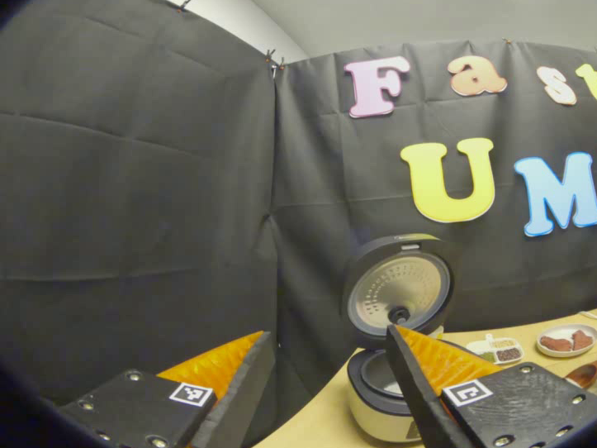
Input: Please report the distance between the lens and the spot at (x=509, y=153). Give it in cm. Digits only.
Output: 71.8
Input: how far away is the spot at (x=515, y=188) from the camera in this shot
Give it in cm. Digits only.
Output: 70.6
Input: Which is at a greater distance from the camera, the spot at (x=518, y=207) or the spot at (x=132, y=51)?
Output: spot at (x=518, y=207)
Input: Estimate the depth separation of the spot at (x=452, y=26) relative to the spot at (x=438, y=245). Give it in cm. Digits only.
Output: 124.0
